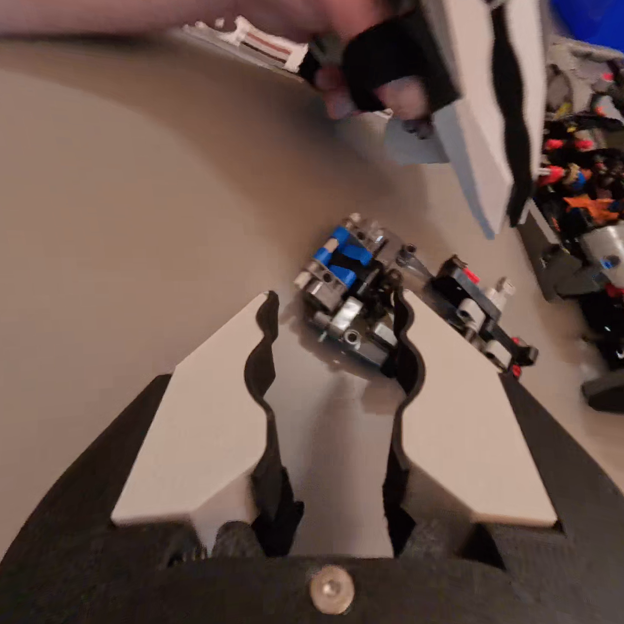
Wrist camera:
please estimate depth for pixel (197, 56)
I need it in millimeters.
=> Approximately 254 millimeters.
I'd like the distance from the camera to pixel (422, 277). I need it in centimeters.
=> Approximately 20.5 centimeters.
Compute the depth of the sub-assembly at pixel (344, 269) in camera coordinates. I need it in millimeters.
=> Approximately 184 millimeters.
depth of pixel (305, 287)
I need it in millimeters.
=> Approximately 178 millimeters.
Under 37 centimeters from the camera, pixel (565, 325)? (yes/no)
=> Yes.
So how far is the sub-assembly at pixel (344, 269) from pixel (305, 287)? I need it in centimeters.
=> Approximately 2.2 centimeters.
